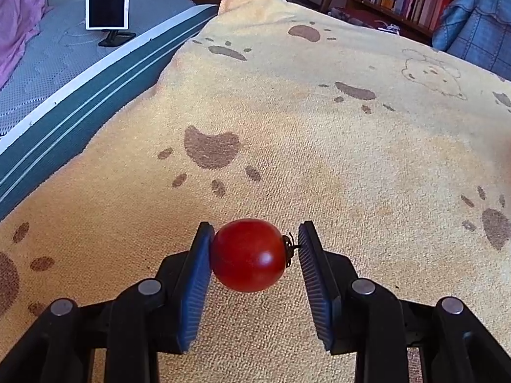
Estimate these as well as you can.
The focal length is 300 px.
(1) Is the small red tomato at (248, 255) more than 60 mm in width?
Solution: no
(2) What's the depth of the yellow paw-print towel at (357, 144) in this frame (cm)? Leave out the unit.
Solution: 22.6
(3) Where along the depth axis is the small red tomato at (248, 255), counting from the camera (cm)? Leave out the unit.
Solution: 10.2
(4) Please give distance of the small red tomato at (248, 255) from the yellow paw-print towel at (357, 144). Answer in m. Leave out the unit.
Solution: 0.155
